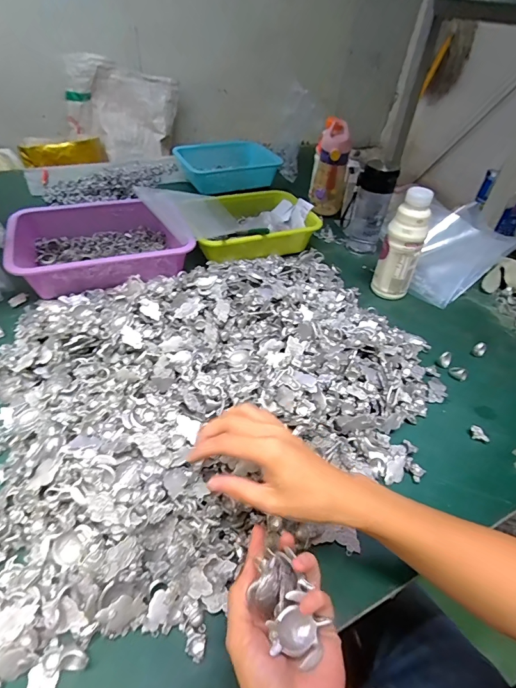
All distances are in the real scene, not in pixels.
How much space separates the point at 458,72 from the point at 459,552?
2.707 meters

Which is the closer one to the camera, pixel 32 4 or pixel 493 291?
pixel 493 291

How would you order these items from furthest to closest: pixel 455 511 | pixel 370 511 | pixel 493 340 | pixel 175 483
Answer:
pixel 493 340
pixel 455 511
pixel 175 483
pixel 370 511

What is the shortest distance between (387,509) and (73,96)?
1.902m

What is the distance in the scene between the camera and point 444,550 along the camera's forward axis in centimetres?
30.0

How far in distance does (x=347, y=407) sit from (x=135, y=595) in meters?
0.292

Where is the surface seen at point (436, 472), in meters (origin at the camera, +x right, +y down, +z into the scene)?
(0.215, 0.155, 0.450)

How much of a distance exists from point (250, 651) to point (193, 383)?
269 millimetres

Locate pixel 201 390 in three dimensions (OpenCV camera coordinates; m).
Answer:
(-0.065, 0.054, 0.431)

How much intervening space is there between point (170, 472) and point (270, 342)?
210 mm

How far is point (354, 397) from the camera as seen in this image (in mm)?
472

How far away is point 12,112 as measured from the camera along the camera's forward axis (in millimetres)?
1571

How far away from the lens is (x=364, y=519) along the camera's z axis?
0.295 meters

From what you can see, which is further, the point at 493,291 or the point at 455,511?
the point at 493,291

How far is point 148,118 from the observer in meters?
1.652

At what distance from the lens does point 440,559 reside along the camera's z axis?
29.8cm

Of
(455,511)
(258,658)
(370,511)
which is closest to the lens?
(258,658)

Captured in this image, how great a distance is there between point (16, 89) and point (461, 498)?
2000 millimetres

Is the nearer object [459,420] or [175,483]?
[175,483]

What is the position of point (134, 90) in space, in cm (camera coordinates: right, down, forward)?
(-51.2, -105.3, 156.5)

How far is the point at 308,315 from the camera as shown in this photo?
55.5 cm

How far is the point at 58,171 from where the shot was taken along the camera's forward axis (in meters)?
0.989

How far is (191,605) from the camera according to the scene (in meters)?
0.338
